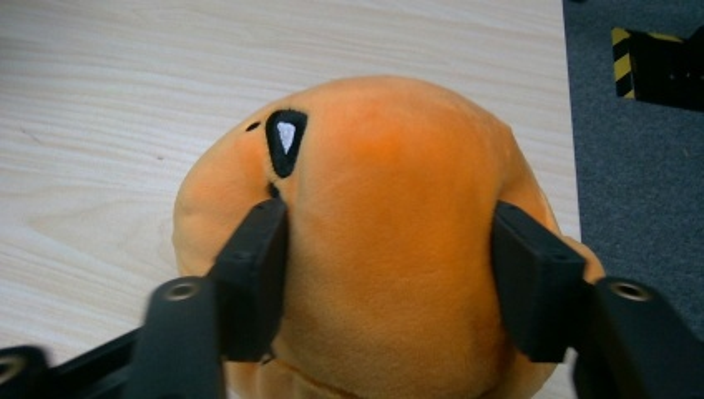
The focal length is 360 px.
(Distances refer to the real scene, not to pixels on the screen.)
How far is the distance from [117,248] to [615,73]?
4.598ft

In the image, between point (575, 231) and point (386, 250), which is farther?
point (575, 231)

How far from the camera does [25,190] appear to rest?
210mm

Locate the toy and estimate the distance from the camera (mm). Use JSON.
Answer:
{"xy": [391, 167], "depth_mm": 82}

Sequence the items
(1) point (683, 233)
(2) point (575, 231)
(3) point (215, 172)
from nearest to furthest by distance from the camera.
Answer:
(3) point (215, 172) → (2) point (575, 231) → (1) point (683, 233)

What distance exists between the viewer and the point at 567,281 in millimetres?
67

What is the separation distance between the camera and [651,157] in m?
0.974

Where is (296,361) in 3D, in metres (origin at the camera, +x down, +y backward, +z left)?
(0.038, -0.085, 0.013)

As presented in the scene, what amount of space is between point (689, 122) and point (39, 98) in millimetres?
1437

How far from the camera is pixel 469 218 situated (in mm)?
85

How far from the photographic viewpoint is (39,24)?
0.933ft

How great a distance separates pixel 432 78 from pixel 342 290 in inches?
8.40

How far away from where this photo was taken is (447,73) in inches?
10.17

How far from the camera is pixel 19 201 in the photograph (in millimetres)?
206

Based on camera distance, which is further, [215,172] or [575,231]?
[575,231]

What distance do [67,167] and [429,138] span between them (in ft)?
0.765

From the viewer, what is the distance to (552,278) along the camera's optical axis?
67mm

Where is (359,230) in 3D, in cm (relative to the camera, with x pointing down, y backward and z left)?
(0.7, -8.2, -0.2)
